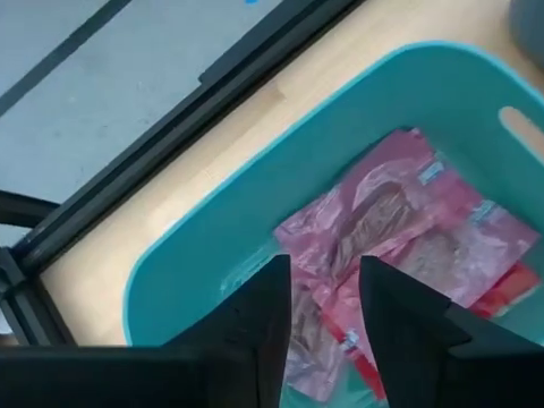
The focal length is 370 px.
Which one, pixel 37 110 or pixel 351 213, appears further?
pixel 37 110

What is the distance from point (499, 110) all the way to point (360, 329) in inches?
5.07

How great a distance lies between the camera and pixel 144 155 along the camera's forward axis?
0.258 metres

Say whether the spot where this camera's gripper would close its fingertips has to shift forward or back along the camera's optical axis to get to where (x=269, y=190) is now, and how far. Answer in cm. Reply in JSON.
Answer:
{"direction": "forward", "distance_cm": 8.5}

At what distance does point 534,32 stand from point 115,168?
27.1cm

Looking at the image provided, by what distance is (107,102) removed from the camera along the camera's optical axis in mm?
1365

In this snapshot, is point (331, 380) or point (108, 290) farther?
point (108, 290)

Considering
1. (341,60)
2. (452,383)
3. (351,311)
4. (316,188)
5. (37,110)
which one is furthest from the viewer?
(37,110)

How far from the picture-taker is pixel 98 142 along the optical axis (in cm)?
134.6

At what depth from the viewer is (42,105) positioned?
1.441m

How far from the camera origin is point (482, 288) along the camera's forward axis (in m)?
0.188

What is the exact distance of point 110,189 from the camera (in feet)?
0.856

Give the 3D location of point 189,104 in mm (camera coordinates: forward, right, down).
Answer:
(252, -55, -67)

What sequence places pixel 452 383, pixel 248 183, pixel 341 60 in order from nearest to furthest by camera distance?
pixel 452 383 < pixel 248 183 < pixel 341 60

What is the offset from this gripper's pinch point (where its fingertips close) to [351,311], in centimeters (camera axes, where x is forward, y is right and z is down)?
(9.1, 2.6, 3.9)

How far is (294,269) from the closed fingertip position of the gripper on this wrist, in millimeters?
110

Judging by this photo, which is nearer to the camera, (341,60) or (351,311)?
(351,311)

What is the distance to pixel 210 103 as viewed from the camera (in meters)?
0.253

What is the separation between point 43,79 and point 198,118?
1.517 metres

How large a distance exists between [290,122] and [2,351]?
0.750ft

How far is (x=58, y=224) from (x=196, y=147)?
0.110 m

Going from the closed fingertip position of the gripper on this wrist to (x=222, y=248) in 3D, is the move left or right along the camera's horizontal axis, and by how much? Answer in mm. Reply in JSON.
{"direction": "left", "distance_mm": 46}

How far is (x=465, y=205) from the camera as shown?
19.7 cm

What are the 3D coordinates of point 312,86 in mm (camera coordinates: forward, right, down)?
(250, 28, -80)

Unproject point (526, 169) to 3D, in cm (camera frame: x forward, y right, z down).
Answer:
(16.9, 12.4, -1.7)

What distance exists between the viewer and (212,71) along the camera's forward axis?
0.253 metres

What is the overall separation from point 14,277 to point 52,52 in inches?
60.19
